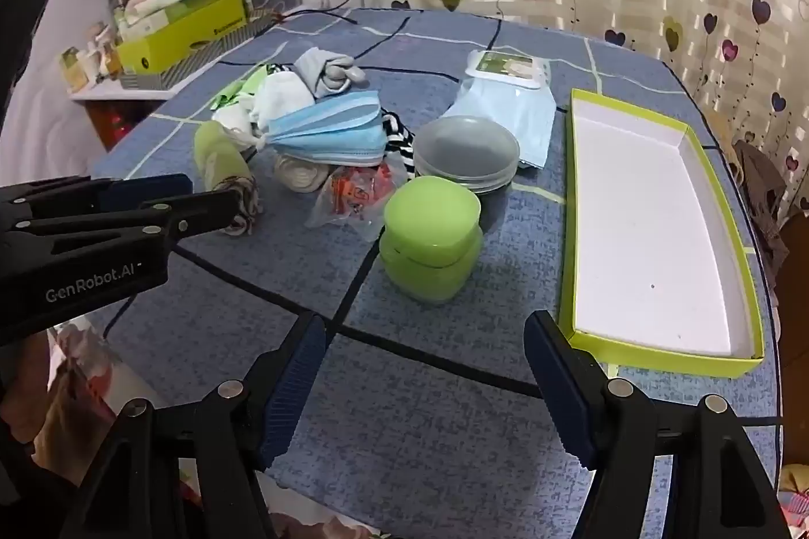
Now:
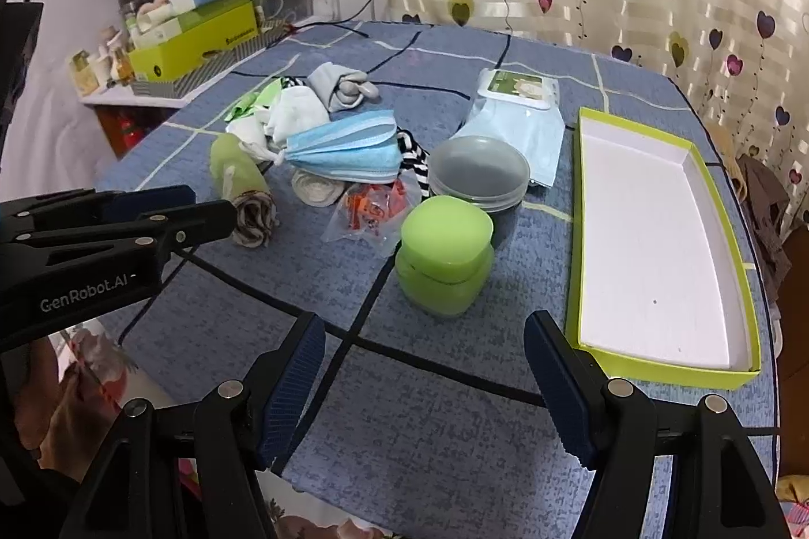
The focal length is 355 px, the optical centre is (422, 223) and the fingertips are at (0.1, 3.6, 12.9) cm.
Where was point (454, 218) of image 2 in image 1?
[440, 200]
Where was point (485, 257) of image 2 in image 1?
[473, 240]
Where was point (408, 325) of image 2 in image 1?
[394, 313]
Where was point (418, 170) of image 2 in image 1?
[404, 152]
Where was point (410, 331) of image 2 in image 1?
[396, 318]
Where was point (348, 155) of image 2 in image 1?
[332, 137]
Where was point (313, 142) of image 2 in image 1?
[295, 125]
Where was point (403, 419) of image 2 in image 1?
[389, 411]
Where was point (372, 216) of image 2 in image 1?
[357, 200]
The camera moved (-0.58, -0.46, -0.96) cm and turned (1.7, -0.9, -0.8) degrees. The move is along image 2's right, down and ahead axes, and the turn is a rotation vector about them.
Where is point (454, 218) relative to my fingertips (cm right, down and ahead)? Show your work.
Match in image 1: (440, 200)
Lens distortion: small
Without the rotation = (440, 200) rotated by (-1.7, 0.9, 0.8) degrees = (446, 211)
Disparity in x = 446 - 454 = -8 px, too small to triangulate
Estimated depth ≈ 20.2 cm
Right of the camera = (x - centre x) * depth / focal length = (454 - 422) * 20.2 / 355 = 1.8 cm
Down from the camera = (y - centre y) * depth / focal length = (218 - 223) * 20.2 / 355 = -0.3 cm
Offset = (right, down, depth) - fingertips = (1.8, -0.3, 20.2) - (0.1, 3.6, 12.9) = (1.7, -3.9, 7.3) cm
If I closed now, would that point be between the fingertips? no
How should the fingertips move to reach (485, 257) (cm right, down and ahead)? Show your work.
Match in image 1: (473, 240)
Lens distortion: small
Without the rotation = (473, 240) rotated by (-1.7, 0.9, 0.8) degrees = (478, 251)
Disparity in x = 478 - 485 = -7 px, too small to triangulate
Estimated depth ≈ 19.6 cm
Right of the camera = (x - centre x) * depth / focal length = (485 - 422) * 19.6 / 355 = 3.5 cm
Down from the camera = (y - centre y) * depth / focal length = (257 - 223) * 19.6 / 355 = 1.9 cm
Offset = (right, down, depth) - fingertips = (3.5, 1.9, 19.6) - (0.1, 3.6, 12.9) = (3.4, -1.7, 6.7) cm
If I closed now, would that point be between the fingertips? no
